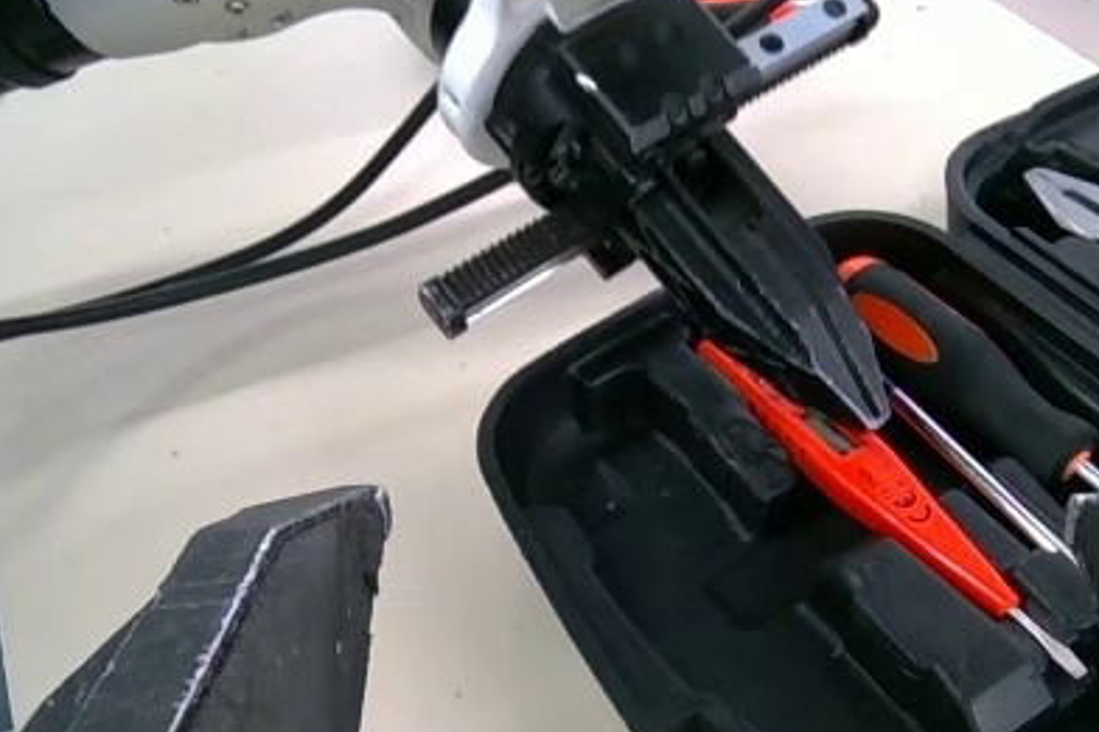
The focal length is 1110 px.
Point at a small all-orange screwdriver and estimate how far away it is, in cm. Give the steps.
Pixel: (895, 495)
Endpoints: (872, 530), (920, 482)
Apparent size = sqrt((920 - 872)^2 + (530 - 482)^2) = 68 px
Real size: about 1.5 cm
Depth = focal length * real size / apparent size = 1110 * 1.5 / 68 = 24.5 cm
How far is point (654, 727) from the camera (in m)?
0.210
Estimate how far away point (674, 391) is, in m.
0.270
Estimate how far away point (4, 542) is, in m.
0.287
